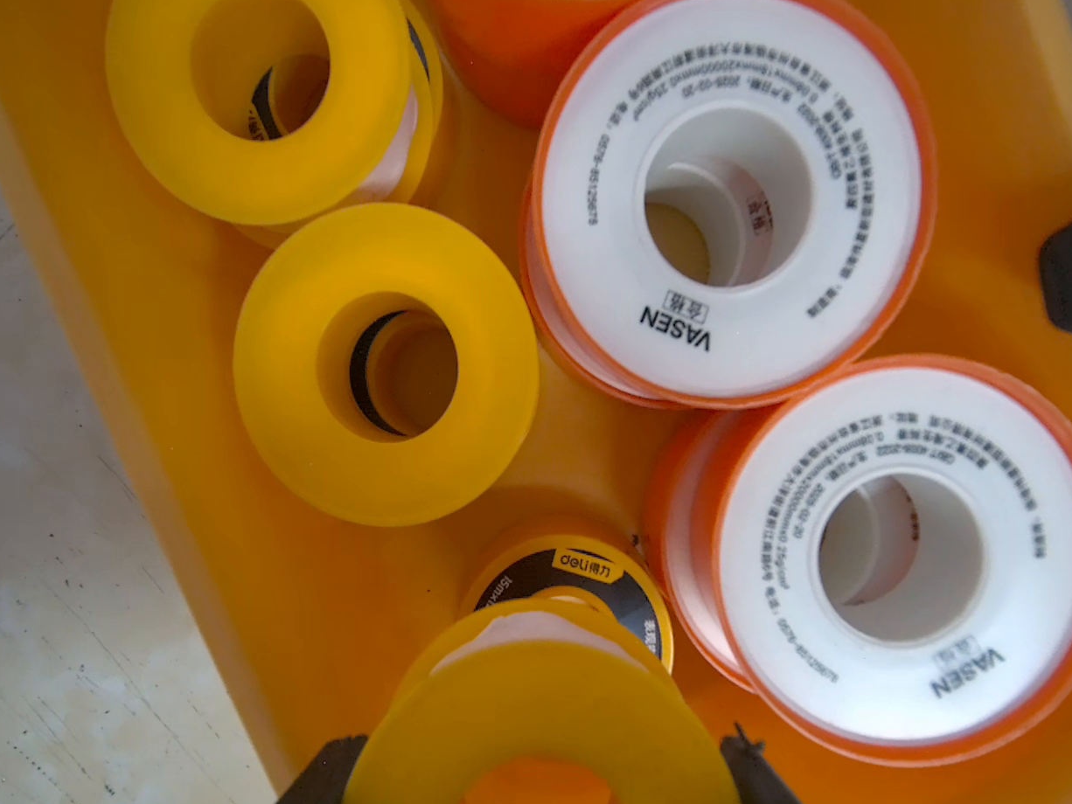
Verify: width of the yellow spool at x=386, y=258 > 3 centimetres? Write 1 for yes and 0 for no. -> 1
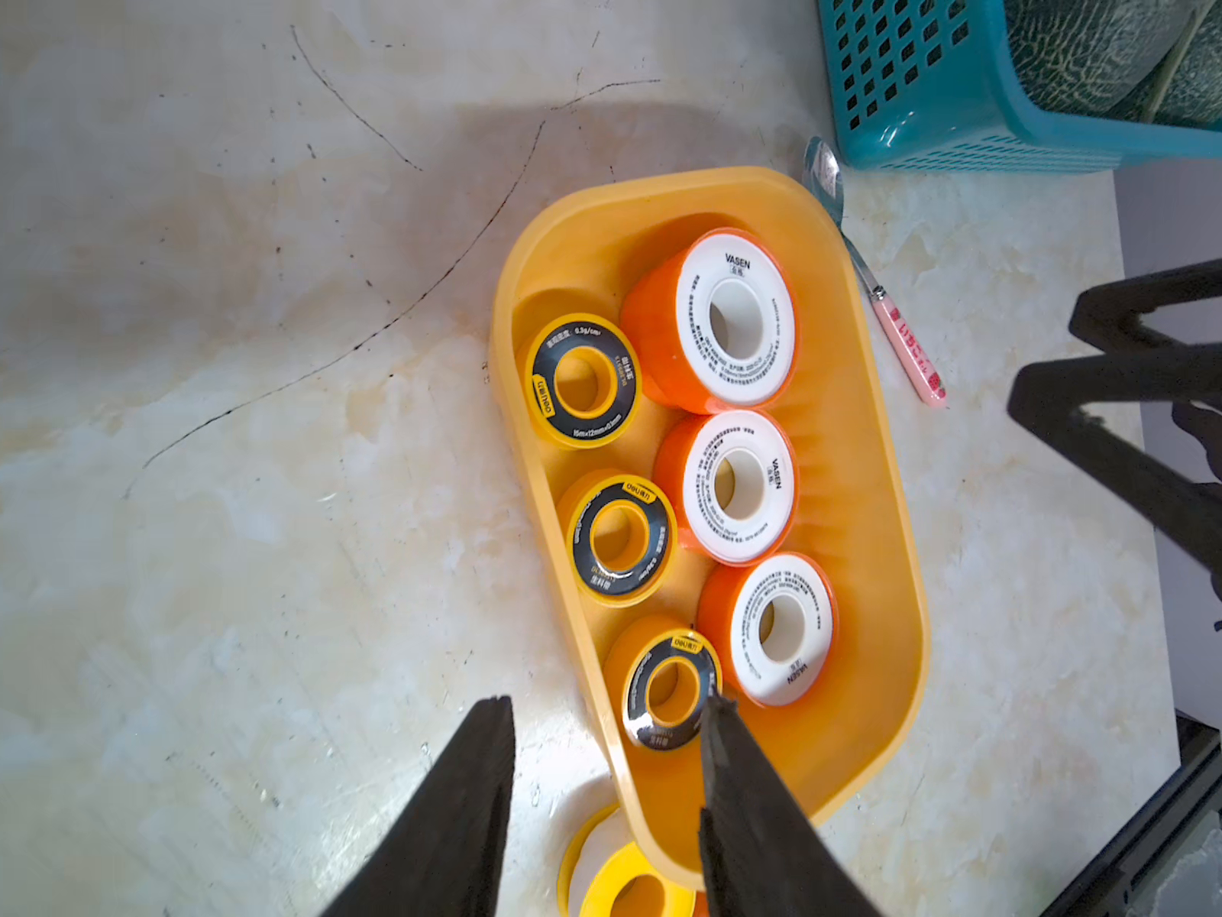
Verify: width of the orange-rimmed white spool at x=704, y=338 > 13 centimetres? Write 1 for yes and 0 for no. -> 0
